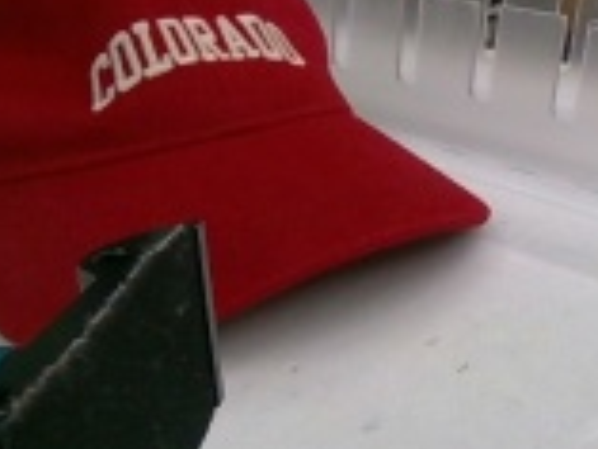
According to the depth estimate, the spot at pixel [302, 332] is 239 millimetres from the camera.
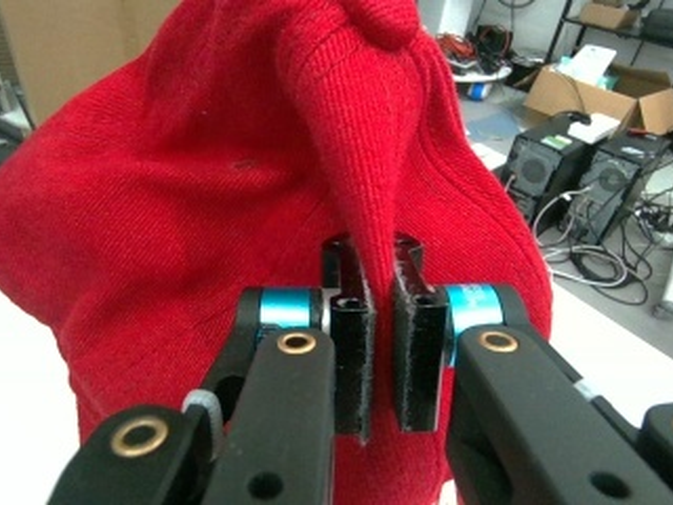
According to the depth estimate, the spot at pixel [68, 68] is 1669 millimetres from the camera.
